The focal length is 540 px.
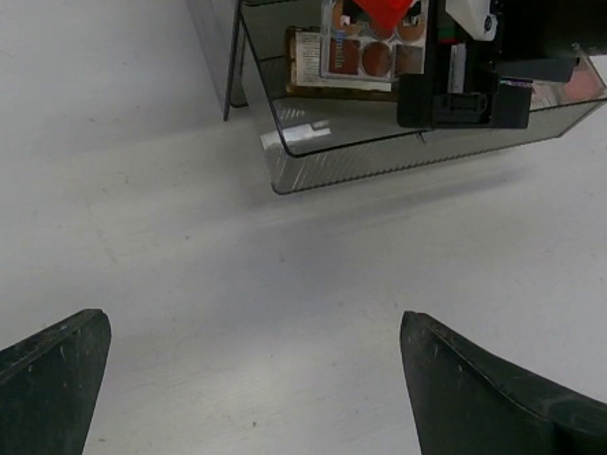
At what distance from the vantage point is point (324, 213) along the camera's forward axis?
414 millimetres

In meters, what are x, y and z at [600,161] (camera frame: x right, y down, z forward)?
(0.263, -0.057, 0.493)

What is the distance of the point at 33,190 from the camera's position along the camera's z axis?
14.78 inches

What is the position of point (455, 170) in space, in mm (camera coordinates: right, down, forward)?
(126, -47, 457)

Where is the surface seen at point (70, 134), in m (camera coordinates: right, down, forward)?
(-0.177, -0.070, 0.401)

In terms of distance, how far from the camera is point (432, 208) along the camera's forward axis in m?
0.44

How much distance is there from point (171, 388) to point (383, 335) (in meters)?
0.15

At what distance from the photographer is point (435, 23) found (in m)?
0.21

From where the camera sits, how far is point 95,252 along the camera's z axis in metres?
0.36

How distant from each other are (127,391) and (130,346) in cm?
2.9

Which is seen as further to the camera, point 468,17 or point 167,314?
point 167,314

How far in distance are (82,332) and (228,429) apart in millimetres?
228

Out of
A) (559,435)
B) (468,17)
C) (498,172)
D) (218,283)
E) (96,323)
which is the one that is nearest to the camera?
(559,435)

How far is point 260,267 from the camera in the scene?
38.5 centimetres

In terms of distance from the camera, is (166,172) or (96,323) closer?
(96,323)

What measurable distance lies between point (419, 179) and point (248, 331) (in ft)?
0.62

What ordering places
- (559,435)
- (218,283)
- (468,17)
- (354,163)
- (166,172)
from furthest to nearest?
(166,172) > (218,283) > (354,163) > (468,17) > (559,435)

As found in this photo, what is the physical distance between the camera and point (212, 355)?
35.0 cm

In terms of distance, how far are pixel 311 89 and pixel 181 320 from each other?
181 mm

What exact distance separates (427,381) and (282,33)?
30.9cm

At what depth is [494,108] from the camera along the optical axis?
235 millimetres

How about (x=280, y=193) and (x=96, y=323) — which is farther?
(x=280, y=193)

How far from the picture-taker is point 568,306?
0.42 metres
